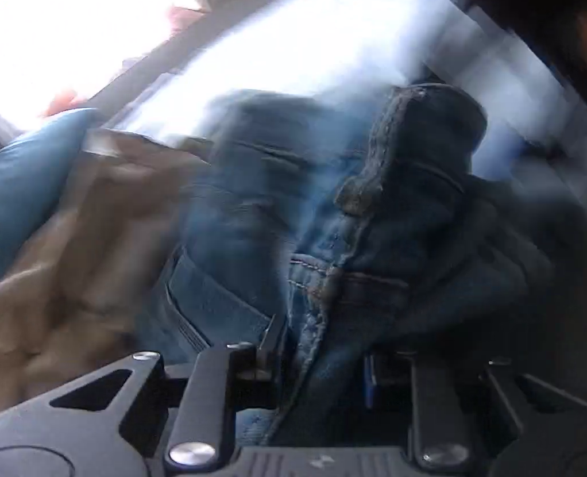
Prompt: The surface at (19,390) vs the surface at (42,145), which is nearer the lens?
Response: The surface at (19,390), it seems.

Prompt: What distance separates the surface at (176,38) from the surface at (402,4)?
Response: Somewhere around 160.5 centimetres.

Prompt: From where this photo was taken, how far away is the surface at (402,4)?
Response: Maybe 54.5 centimetres.

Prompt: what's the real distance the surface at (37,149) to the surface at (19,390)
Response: 68.5 centimetres

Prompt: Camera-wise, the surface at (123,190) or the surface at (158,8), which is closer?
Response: The surface at (123,190).

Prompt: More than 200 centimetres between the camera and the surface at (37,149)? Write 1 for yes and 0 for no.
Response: 0

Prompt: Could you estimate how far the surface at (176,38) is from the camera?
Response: Maybe 184.6 centimetres.

